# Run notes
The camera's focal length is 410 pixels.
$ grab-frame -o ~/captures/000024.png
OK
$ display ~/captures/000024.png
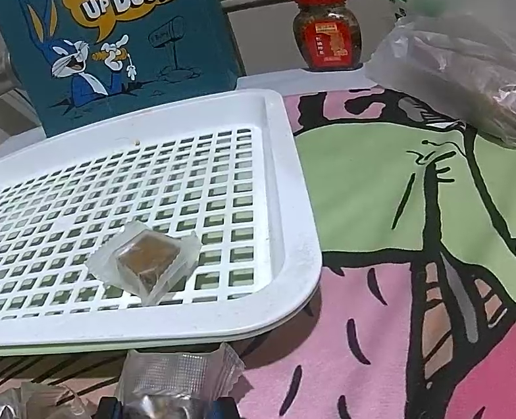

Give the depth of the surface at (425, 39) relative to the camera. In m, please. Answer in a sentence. The depth is 0.316 meters.
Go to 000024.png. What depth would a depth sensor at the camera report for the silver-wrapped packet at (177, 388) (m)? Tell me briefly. About 0.109 meters.
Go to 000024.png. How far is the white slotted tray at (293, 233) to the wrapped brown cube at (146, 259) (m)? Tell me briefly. Straight line: 0.066 meters.
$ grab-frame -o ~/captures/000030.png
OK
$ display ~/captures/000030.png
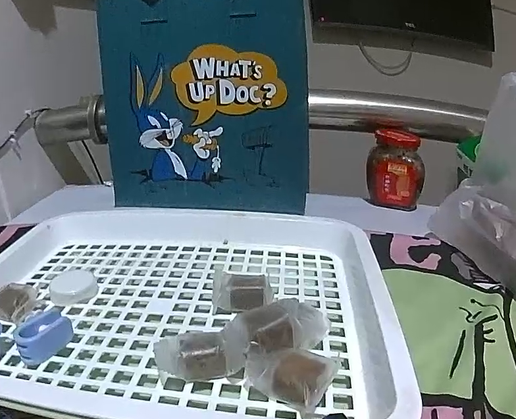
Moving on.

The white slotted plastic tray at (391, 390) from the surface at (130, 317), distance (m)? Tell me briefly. 0.184 meters or so.
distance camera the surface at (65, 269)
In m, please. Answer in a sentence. It's about 0.325 meters away.
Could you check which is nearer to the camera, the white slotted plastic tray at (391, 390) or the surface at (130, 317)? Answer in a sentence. The white slotted plastic tray at (391, 390) is closest.
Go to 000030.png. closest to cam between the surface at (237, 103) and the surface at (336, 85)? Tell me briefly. Should be the surface at (237, 103).
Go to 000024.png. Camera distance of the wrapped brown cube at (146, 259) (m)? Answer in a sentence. The wrapped brown cube at (146, 259) sits about 0.173 meters away.
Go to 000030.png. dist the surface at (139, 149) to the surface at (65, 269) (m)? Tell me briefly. 0.232 meters
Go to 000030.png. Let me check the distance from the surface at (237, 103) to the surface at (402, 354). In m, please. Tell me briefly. Around 0.371 meters.
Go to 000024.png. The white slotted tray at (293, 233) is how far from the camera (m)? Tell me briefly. Somewhere near 0.161 meters.
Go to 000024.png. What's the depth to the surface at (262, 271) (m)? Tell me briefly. 0.181 meters.
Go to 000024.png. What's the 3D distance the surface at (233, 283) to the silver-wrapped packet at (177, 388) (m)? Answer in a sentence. It's about 0.072 meters.
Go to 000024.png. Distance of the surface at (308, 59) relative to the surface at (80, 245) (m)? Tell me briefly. Best guess: 0.382 meters.
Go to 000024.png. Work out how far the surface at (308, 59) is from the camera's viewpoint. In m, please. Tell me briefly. Estimated at 0.490 meters.
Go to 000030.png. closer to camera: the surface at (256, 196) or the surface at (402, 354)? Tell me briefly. The surface at (402, 354), it seems.
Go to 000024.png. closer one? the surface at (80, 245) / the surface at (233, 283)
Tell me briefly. Should be the surface at (233, 283).
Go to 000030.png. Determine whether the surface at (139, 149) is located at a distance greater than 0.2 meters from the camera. Yes.
